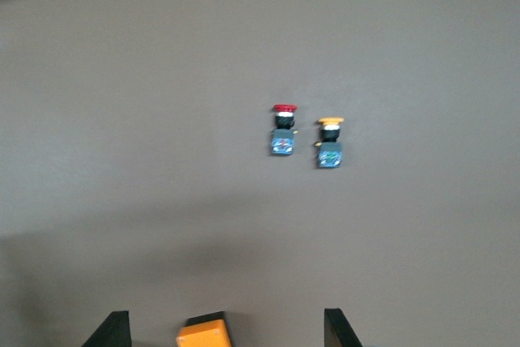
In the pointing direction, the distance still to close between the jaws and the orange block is 34.2 cm.
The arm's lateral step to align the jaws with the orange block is 5.7 cm left.
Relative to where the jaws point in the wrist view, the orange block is 21.8 cm down.
